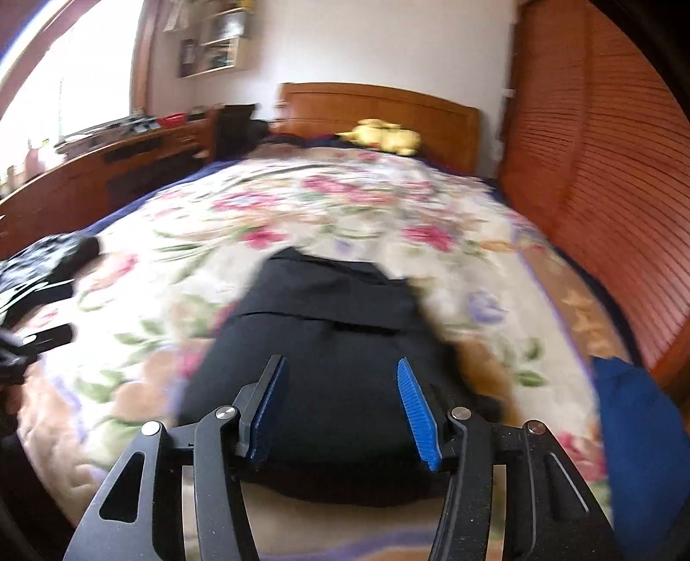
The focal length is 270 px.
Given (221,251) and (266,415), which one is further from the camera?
(221,251)

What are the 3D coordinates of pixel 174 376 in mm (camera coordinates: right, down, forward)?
(-179, 88, 242)

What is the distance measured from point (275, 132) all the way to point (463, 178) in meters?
1.290

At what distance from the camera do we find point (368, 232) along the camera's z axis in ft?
1.895

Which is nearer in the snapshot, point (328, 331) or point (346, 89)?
point (328, 331)

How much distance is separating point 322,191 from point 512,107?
1.263 m

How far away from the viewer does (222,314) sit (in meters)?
0.332

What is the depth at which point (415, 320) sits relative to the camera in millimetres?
256

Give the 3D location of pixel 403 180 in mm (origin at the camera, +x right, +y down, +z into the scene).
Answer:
(274, -508, 1103)

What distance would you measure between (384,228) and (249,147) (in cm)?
127.0

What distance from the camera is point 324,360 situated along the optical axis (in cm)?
21.5

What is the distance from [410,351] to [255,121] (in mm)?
1831

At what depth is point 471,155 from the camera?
1478 mm

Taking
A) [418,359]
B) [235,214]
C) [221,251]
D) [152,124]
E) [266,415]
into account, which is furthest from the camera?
[152,124]

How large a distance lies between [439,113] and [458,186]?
748 mm

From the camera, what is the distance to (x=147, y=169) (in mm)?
1129

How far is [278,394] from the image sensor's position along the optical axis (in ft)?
0.309

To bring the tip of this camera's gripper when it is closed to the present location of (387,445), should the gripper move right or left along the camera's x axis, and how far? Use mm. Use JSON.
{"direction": "right", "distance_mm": 29}

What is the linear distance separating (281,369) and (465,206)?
0.880 m

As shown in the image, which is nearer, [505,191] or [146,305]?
[146,305]

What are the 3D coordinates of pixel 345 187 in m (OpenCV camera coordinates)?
(0.013, -0.374, 0.890)

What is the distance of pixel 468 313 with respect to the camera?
0.376m

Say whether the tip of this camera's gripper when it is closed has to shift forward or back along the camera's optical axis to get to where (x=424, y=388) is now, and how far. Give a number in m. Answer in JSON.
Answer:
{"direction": "back", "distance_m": 0.040}

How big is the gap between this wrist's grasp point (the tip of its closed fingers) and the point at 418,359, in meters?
0.107

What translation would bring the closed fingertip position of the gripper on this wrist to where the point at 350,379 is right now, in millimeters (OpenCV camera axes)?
(5, 28, 72)

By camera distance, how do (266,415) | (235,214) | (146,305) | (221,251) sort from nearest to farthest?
(266,415) → (146,305) → (221,251) → (235,214)

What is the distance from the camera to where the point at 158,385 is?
0.230 m
